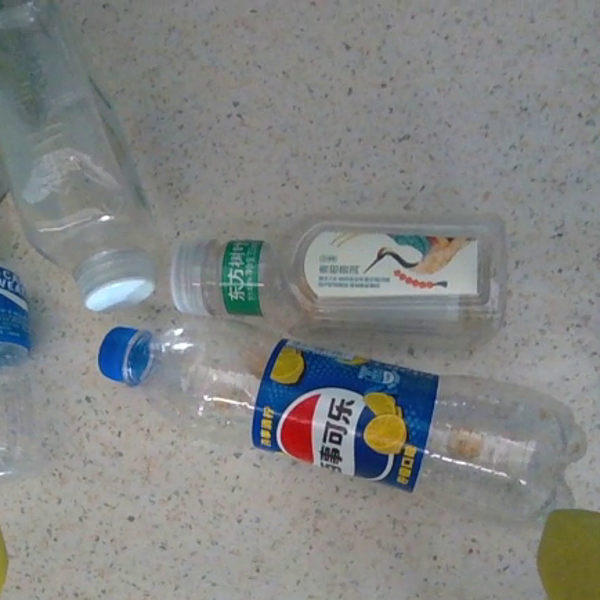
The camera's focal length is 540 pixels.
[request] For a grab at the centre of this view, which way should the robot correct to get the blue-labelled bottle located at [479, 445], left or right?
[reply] right
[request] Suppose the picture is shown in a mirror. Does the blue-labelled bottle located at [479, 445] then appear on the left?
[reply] yes
